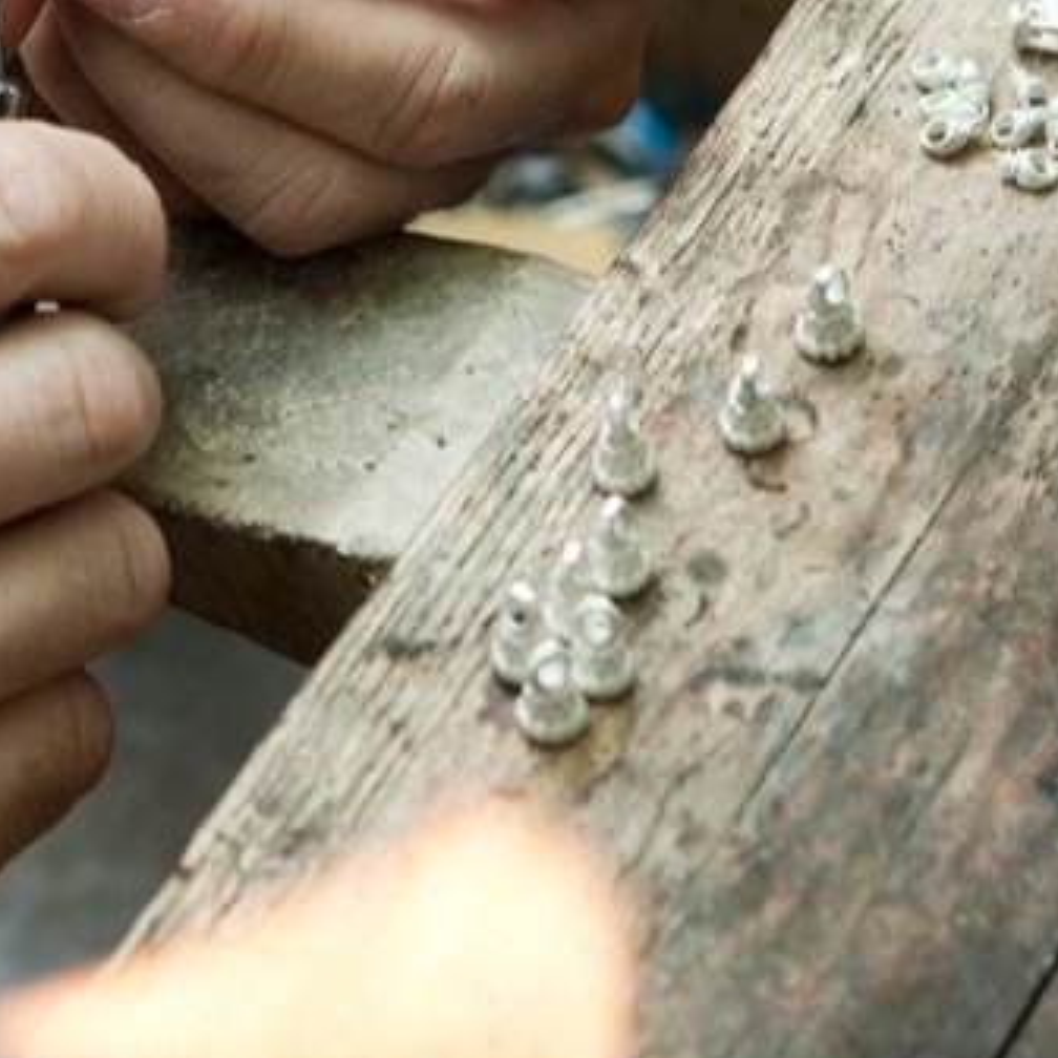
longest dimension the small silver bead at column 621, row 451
14 mm
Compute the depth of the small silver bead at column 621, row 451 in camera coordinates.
459 mm
